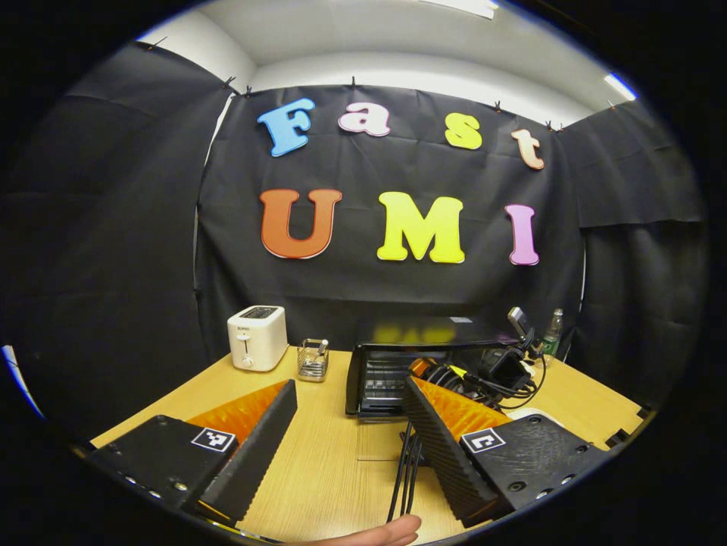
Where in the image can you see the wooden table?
(327, 469)

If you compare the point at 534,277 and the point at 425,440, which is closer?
the point at 425,440

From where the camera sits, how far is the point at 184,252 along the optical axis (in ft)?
2.28

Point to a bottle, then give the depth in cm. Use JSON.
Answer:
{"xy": [553, 332], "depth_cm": 52.4}

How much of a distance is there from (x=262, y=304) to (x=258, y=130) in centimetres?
81.7

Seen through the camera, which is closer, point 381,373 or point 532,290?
point 381,373

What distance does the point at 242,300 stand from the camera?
0.81m

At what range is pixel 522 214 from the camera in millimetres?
857

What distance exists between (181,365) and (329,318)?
0.63 m

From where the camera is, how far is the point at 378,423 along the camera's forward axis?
14.74 inches

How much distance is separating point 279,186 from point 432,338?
78.6 cm

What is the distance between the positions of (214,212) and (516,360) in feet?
3.32

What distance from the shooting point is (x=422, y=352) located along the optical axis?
380 mm

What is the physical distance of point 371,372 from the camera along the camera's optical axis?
0.51m

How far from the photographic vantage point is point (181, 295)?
0.69 metres

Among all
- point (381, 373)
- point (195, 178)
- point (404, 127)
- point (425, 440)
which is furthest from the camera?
point (404, 127)

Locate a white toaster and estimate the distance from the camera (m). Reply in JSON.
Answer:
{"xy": [258, 338], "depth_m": 0.513}

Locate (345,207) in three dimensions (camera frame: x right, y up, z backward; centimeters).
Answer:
(-6.3, 27.0, -84.6)

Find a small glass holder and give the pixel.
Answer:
[313,358]

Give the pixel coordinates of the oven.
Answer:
[397, 368]

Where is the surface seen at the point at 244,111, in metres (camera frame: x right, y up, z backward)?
(-0.529, 0.835, -0.758)

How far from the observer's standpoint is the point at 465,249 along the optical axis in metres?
0.89
